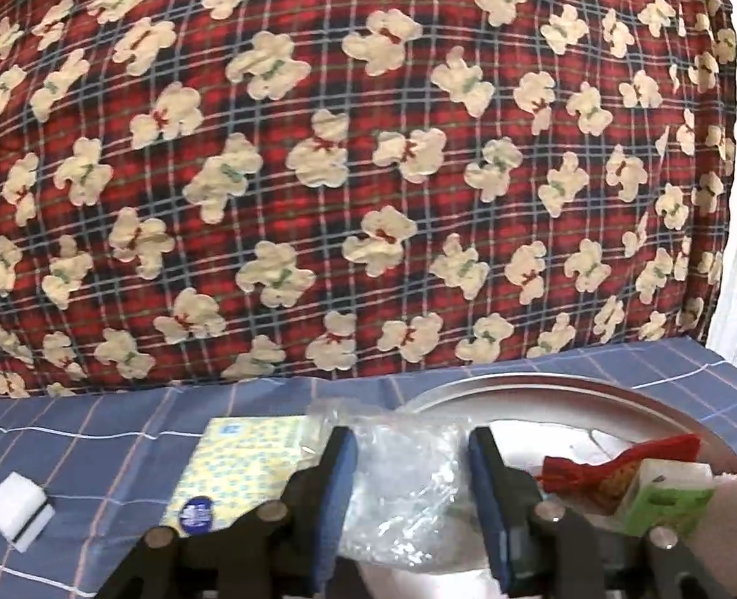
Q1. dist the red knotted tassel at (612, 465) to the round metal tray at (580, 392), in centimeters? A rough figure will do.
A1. 9

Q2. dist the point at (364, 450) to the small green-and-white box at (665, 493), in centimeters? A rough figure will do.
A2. 17

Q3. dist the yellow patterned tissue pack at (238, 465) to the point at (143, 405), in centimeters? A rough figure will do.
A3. 23

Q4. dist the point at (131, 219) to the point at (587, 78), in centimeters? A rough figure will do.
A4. 55

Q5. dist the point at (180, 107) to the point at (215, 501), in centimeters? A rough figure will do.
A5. 33

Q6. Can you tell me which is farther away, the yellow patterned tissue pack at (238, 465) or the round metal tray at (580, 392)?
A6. round metal tray

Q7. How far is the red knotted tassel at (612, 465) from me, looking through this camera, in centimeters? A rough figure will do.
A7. 21

